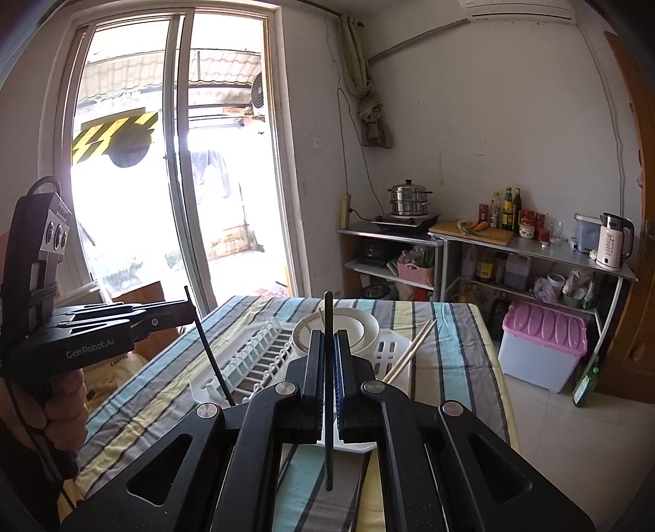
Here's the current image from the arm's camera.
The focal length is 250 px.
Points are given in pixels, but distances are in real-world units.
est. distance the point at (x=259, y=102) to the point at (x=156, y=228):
1.8 metres
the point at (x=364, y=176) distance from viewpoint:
1.7 metres
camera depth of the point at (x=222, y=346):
0.5 metres
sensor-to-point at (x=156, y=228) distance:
1.1 metres
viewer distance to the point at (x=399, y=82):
1.4 metres
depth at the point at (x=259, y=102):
2.1 metres
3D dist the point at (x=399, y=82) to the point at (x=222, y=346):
2.0 metres
